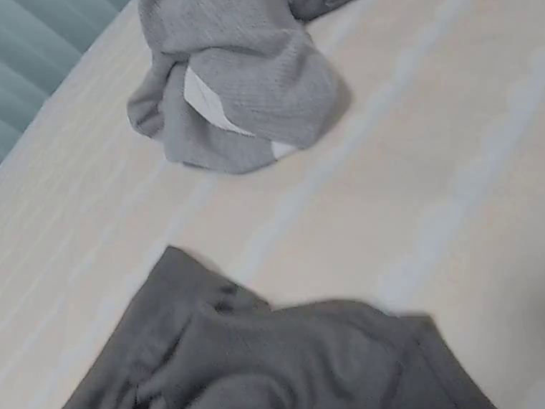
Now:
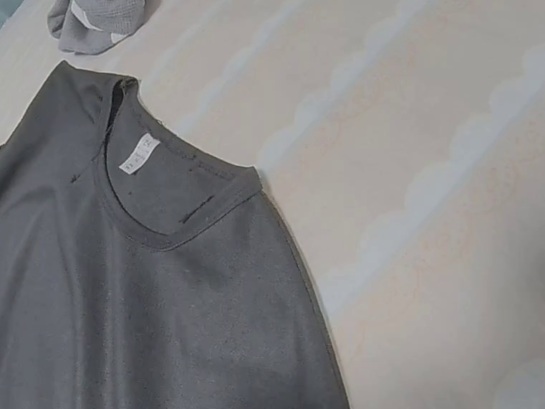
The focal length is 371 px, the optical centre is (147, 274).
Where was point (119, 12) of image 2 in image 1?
[303, 109]
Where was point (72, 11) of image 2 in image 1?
[185, 96]
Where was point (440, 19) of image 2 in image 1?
out of view
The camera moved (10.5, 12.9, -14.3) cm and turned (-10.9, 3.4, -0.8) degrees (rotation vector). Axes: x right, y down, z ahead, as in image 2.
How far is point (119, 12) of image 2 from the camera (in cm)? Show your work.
Match in image 1: (303, 109)
Lens distortion: too large to triangulate
Depth by eye ≈ 31.7 cm
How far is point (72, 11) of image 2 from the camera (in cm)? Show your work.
Match in image 1: (185, 96)
Lens distortion: too large to triangulate
Depth by eye ≈ 38.0 cm
